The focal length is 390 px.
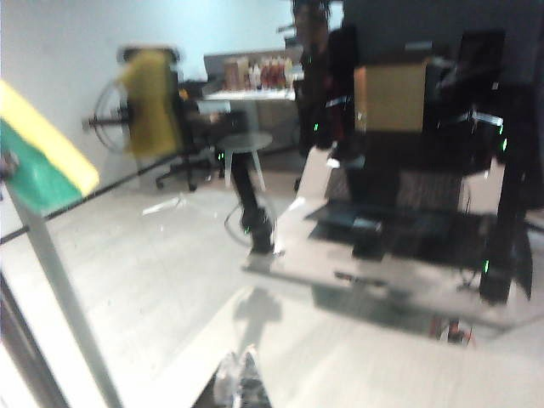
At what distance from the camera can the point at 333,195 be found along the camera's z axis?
139.1cm

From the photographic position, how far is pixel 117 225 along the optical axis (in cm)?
314.2

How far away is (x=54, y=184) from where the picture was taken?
0.311 m

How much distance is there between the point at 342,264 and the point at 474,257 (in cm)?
33.6

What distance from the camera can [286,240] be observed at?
3.963ft

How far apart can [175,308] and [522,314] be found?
5.618 ft

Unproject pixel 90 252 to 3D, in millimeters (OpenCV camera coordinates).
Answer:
(-1342, 362, 2797)

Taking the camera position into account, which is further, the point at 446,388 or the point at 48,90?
the point at 48,90

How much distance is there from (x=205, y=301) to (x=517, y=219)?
1.705 meters

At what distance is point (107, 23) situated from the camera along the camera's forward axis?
3386 mm

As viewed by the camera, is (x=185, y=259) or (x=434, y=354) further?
(x=185, y=259)

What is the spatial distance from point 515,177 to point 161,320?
5.953ft

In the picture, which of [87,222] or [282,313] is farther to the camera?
[87,222]

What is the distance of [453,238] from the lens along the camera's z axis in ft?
3.578

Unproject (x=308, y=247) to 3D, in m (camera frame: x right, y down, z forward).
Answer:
(0.096, 0.136, 1.160)

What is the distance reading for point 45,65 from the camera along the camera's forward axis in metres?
3.149

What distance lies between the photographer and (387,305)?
94.4 centimetres
